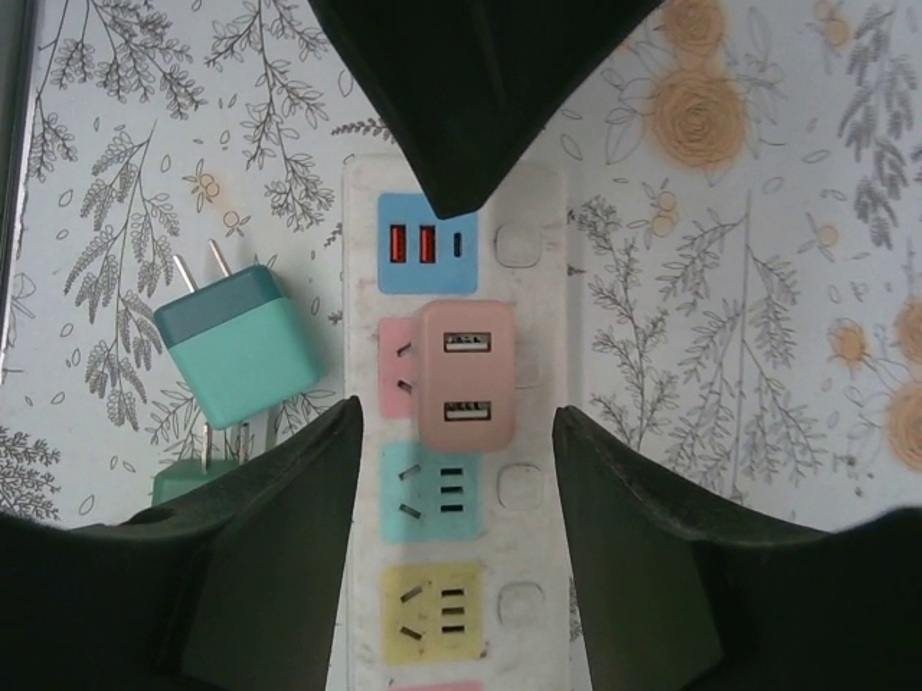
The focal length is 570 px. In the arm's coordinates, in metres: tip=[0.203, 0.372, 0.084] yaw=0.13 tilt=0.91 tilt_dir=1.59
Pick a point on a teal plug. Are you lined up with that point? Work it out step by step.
Teal plug: at (238, 344)
Going straight down, the gripper lands at: (457, 415)
Offset right in the picture ≈ -0.066 m
Offset up in the picture ≈ 0.020 m
Picture right, in the arm's axes = (cos(yaw), sin(yaw)) = (cos(0.13), sin(0.13)) = (0.992, 0.130)
Picture up, in the arm's axes = (-sin(yaw), cos(yaw)) = (-0.130, 0.992)
Move = offset right * picture right + offset up * picture up = -0.066 * (0.992, 0.130) + 0.020 * (-0.130, 0.992) = (-0.068, 0.011) m
Target = tip + move = (0.203, 0.372) + (-0.068, 0.011) = (0.135, 0.383) m
Distance to move = sqrt((-0.068)^2 + 0.011^2) = 0.069 m
Lined up (within 0.02 m)? 0.069 >= 0.02, so no
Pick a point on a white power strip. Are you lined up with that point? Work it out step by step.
White power strip: at (507, 575)
Going straight down, the gripper lands at: (457, 415)
Offset right in the picture ≈ 0.024 m
Offset up in the picture ≈ -0.060 m
Picture right, in the arm's axes = (cos(yaw), sin(yaw)) = (cos(0.13), sin(0.13)) = (0.992, 0.130)
Picture up, in the arm's axes = (-sin(yaw), cos(yaw)) = (-0.130, 0.992)
Move = offset right * picture right + offset up * picture up = 0.024 * (0.992, 0.130) + (-0.060) * (-0.130, 0.992) = (0.032, -0.056) m
Target = tip + move = (0.203, 0.372) + (0.032, -0.056) = (0.235, 0.316) m
Distance to move = sqrt(0.032^2 + (-0.056)^2) = 0.064 m
Lined up (within 0.02 m)? 0.064 >= 0.02, so no
